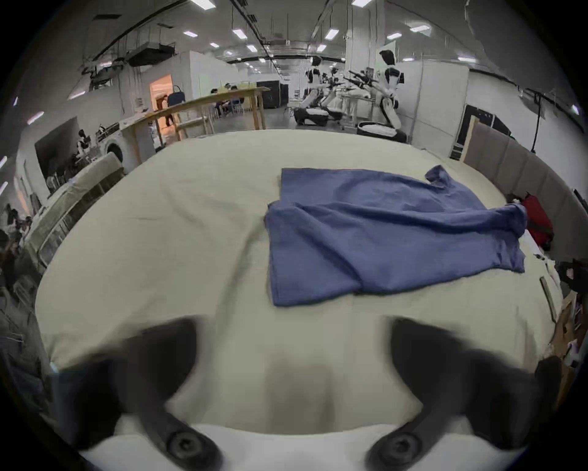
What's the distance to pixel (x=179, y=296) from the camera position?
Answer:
About 0.173 m.
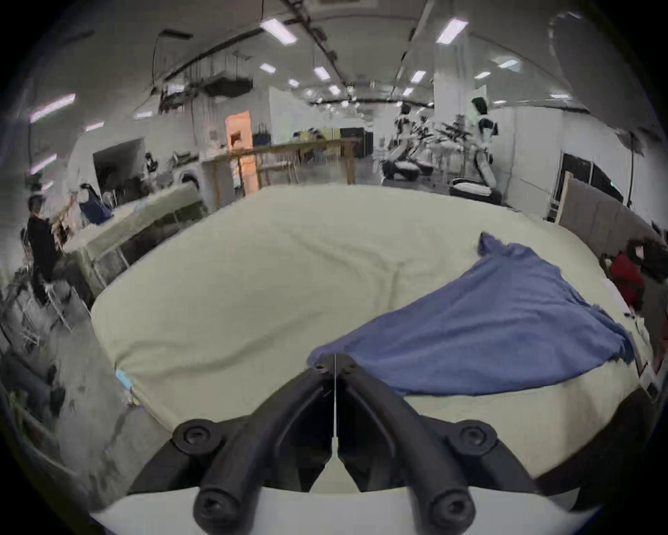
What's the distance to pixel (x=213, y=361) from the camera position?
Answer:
About 0.213 m.
